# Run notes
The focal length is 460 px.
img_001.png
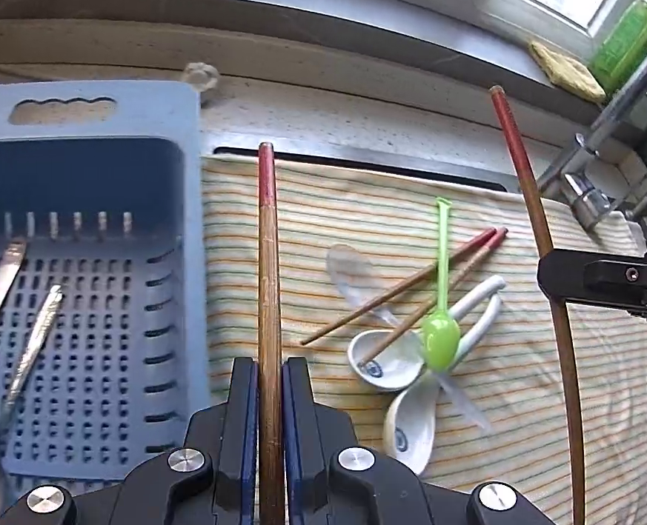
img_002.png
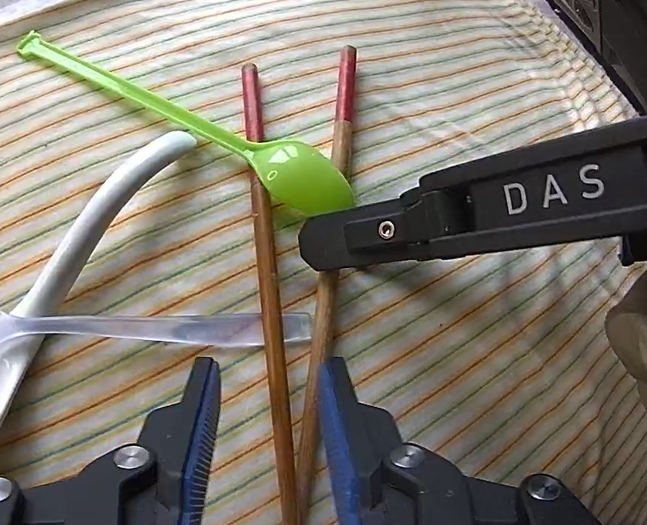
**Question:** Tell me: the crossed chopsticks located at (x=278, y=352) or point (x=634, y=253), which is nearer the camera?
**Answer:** Closer: point (x=634, y=253)

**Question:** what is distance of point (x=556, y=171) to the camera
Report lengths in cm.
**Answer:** Somewhere near 6.7 centimetres.

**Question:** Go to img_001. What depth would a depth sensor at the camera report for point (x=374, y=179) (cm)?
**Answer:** About 35.3 centimetres.

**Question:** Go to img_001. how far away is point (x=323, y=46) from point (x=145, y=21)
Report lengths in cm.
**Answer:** 18.4 centimetres

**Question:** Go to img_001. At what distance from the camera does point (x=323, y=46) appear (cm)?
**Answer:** 43.9 centimetres or so.

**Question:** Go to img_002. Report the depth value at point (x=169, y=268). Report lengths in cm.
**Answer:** Depth: 14.7 centimetres.

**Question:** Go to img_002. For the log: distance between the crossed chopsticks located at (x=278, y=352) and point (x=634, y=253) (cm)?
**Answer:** Best guess: 11.0 centimetres.

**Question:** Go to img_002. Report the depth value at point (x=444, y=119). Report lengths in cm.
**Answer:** 20.8 centimetres or so.

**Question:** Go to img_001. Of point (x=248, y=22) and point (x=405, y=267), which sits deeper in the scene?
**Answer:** I'd go with point (x=248, y=22).

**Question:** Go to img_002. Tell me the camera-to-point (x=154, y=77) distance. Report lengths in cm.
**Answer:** Point (x=154, y=77) sits about 17.2 centimetres away.

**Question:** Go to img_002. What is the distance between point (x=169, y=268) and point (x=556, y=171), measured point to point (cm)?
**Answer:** Somewhere around 12.2 centimetres.

